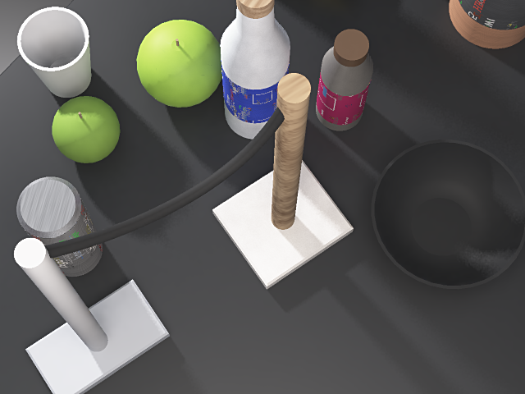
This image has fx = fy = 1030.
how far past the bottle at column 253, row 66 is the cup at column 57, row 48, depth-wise 14.9 cm.
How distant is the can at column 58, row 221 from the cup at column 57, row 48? About 24.4 cm, straight-line.
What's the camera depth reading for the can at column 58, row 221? It's 83.4 cm away.
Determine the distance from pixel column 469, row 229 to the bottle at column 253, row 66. About 27.0 cm apart.
